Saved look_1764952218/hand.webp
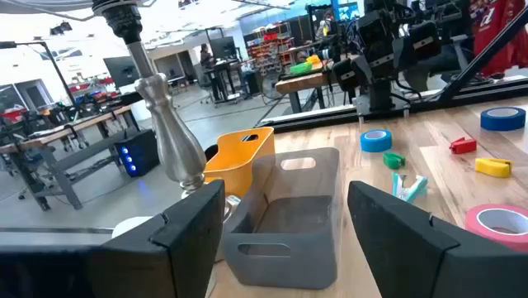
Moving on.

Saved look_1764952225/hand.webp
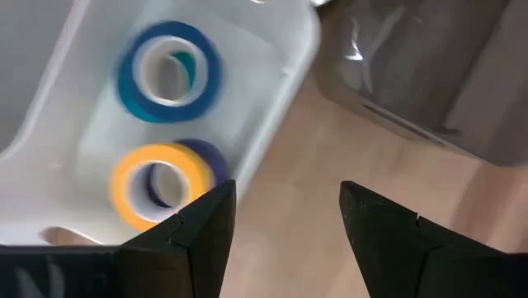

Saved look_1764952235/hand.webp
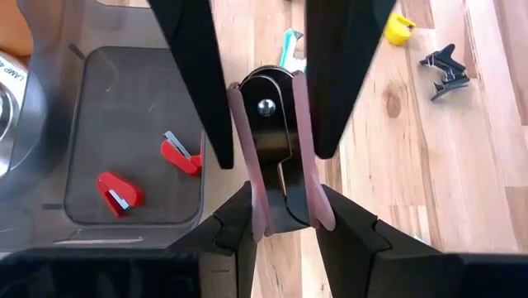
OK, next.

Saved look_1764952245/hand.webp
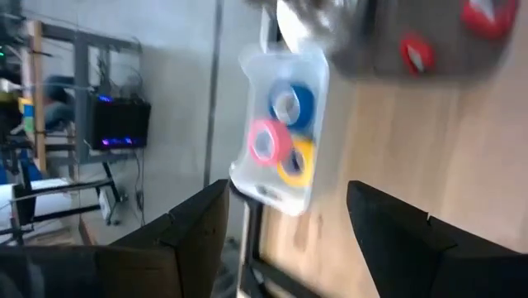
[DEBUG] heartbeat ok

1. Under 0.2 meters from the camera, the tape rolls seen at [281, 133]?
no
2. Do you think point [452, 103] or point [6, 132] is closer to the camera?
point [452, 103]
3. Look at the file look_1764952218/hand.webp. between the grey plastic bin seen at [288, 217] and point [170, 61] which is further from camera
point [170, 61]
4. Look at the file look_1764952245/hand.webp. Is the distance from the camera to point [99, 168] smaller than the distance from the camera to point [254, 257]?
no
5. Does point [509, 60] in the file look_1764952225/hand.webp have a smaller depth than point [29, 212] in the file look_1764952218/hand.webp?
yes
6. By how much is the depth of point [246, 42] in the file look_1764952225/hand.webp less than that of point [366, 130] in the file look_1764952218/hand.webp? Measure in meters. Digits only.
0.4
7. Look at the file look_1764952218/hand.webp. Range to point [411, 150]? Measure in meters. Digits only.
0.5
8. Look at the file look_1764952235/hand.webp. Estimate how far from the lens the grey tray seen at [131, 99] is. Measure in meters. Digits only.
0.3
